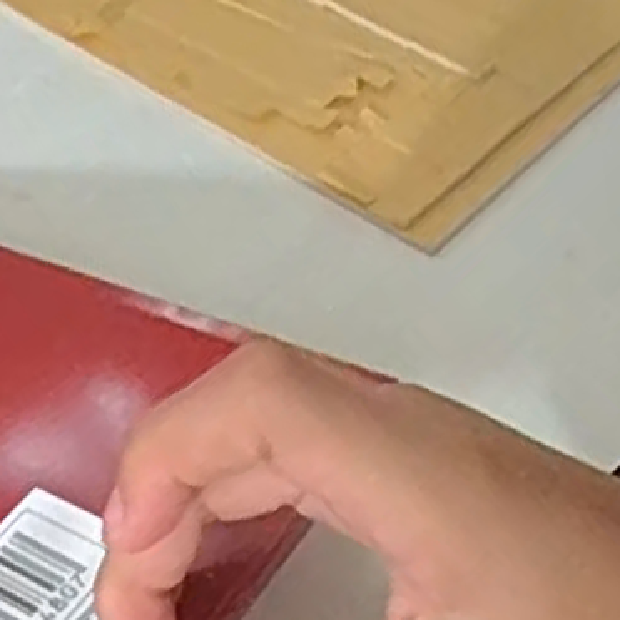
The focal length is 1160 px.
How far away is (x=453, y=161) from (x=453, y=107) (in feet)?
0.091

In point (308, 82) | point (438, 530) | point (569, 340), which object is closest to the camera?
point (438, 530)

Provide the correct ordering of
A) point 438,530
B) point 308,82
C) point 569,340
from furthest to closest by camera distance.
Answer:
point 308,82 → point 569,340 → point 438,530

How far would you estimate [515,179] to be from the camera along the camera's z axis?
38.5 centimetres

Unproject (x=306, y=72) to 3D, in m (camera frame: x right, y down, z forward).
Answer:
(-0.001, -0.084, 0.418)

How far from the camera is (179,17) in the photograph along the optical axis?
0.438m

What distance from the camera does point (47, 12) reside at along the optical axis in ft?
1.441

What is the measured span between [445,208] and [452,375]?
0.202 feet

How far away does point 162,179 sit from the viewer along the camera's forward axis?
37.8 centimetres

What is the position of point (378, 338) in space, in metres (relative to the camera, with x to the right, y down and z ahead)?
(0.020, 0.009, 0.344)

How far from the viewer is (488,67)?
42.0 cm

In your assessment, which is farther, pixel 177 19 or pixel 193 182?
pixel 177 19

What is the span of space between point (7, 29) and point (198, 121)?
0.283 ft

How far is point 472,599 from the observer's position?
188 mm

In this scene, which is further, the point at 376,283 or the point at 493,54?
the point at 493,54

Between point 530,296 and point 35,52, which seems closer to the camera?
point 530,296

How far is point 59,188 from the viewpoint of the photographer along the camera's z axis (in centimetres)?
37.5

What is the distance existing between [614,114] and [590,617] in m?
0.260

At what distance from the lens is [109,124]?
394mm

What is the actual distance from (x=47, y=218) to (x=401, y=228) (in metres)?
0.111

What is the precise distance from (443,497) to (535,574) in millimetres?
21

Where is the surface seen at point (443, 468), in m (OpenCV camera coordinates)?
(0.021, 0.025, 0.182)

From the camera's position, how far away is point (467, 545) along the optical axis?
0.183 metres
